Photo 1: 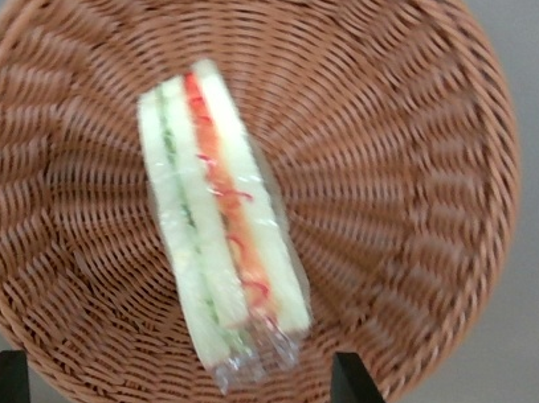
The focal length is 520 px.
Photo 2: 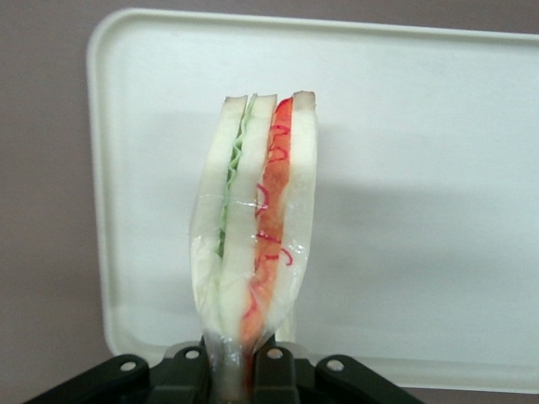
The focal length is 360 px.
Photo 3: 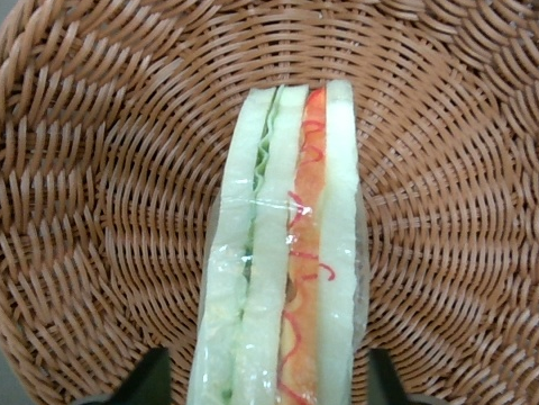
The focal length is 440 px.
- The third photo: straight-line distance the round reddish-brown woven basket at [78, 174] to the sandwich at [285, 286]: 14 centimeters
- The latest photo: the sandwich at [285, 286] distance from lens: 14 centimeters
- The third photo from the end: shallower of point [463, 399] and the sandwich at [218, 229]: The sandwich at [218, 229]
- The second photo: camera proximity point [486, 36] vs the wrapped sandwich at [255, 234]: The wrapped sandwich at [255, 234]
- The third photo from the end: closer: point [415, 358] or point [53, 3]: Point [53, 3]
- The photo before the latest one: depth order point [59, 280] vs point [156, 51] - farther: Point [59, 280]
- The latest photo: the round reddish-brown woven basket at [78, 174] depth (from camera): 22 centimeters
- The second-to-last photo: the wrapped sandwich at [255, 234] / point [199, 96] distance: 14 centimeters
